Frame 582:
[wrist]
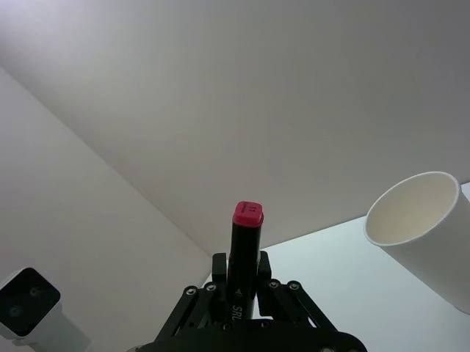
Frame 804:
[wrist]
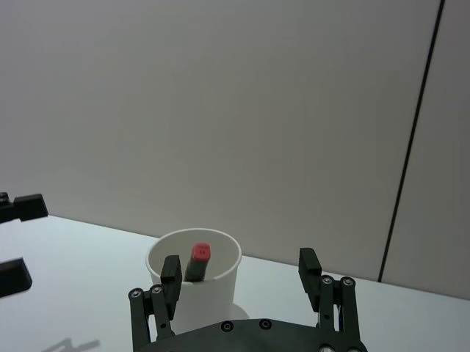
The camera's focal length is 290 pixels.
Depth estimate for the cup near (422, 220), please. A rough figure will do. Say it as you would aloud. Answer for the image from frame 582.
Eleven inches
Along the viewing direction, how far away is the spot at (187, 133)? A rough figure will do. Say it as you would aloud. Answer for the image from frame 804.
Sixteen inches
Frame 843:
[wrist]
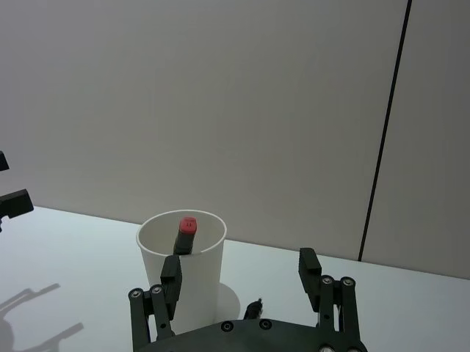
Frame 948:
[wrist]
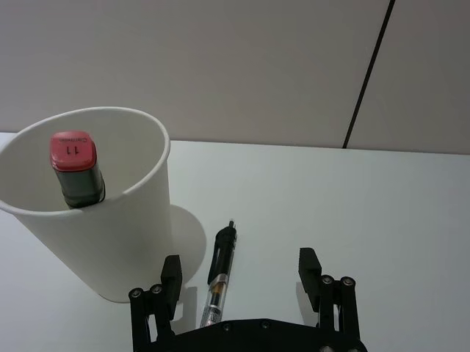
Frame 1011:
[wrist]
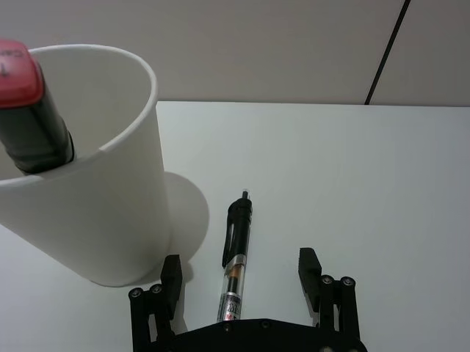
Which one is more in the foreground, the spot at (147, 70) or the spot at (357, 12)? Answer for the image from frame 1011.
The spot at (147, 70)
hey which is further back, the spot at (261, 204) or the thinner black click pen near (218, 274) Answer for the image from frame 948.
The spot at (261, 204)
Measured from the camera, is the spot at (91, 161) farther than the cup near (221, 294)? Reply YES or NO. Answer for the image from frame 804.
YES
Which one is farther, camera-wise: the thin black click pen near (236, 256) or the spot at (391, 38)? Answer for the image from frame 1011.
The spot at (391, 38)
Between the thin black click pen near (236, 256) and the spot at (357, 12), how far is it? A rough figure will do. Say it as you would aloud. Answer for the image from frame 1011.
Nine inches
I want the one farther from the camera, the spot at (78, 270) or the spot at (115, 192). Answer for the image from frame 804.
The spot at (115, 192)
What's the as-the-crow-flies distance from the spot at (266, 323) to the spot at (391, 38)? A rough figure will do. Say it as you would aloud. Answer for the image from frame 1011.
Ten inches
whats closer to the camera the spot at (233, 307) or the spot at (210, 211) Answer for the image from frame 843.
The spot at (233, 307)
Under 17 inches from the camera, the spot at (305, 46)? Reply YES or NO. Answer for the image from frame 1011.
YES
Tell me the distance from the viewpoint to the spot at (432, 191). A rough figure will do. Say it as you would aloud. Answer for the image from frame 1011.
Eight inches
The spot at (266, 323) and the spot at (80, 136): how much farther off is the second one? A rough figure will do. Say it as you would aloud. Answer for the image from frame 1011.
Two inches
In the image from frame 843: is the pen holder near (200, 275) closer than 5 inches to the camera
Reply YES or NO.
NO
